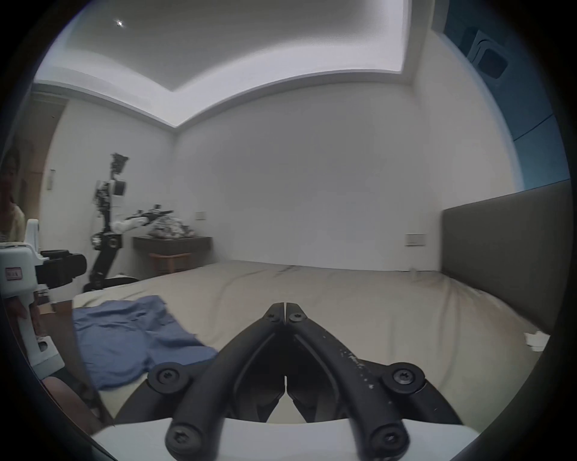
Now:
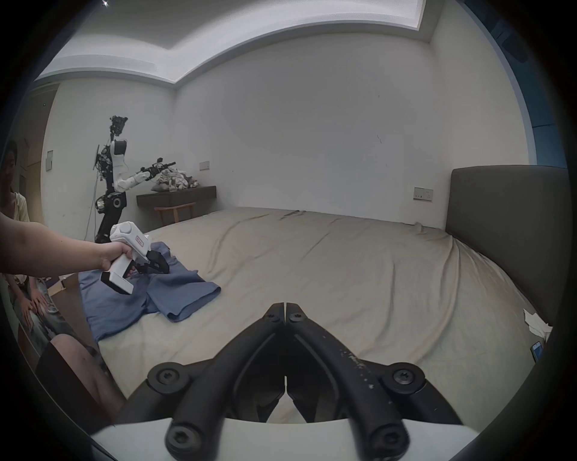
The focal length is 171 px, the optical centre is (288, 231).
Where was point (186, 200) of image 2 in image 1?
[181, 249]
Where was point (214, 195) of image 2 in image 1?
[210, 247]
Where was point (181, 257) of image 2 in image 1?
[178, 315]
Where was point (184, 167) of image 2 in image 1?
[180, 216]
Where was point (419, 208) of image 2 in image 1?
[412, 253]
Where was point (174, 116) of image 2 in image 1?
[174, 162]
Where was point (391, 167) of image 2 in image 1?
[383, 217]
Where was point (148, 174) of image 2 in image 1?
[145, 219]
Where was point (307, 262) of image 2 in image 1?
hidden
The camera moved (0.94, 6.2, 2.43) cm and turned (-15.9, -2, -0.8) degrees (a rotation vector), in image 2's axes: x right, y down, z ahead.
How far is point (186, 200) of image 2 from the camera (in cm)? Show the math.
Match in image 1: (181, 249)
Lens distortion: too large to triangulate
Depth ≈ 141.5 cm
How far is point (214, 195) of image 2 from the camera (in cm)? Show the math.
Match in image 1: (210, 247)
Lens distortion: too large to triangulate
Depth ≈ 176.5 cm
